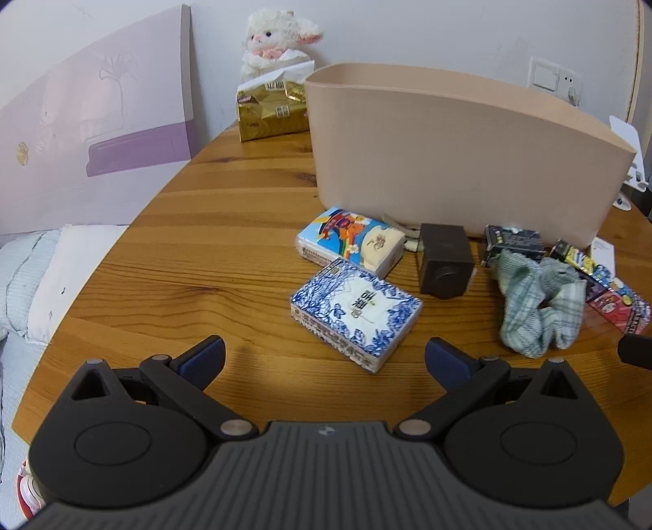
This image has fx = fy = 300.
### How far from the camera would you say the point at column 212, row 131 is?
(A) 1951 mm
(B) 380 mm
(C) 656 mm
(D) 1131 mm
(C)

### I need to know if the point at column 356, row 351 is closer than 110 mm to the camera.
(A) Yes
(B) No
(B)

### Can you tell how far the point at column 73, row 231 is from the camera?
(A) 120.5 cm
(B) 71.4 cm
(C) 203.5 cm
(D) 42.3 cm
(B)

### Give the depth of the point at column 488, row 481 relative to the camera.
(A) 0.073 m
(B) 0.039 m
(B)

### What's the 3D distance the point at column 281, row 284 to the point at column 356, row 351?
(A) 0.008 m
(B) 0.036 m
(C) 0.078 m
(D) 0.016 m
(C)

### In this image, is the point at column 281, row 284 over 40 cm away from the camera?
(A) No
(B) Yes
(A)

